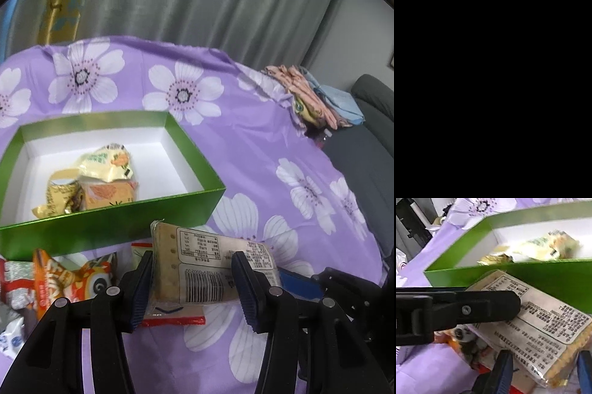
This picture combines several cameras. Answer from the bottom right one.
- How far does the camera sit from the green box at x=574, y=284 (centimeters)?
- Around 20.1 centimeters.
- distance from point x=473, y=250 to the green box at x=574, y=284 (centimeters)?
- Around 25.7 centimeters.
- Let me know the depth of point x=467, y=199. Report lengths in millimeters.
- Around 743 millimeters.
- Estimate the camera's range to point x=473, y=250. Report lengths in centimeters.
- Around 41.4 centimeters.
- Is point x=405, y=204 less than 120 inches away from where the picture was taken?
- Yes.
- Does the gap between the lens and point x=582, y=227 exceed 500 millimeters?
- No.
